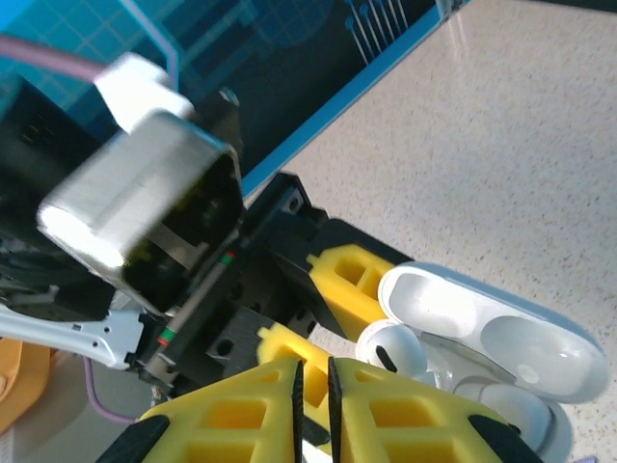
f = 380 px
Across and up/down, how far is the lid at (x=553, y=359) from where the TCP is pointing in centimeters? Round it.
right 6, up 0

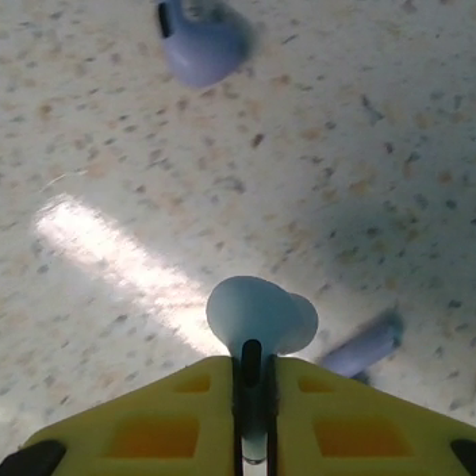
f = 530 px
Across and up/down, how far is the earbud at (x=204, y=52) from where the TCP is pointing in centimeters? Round it.
left 1, up 5

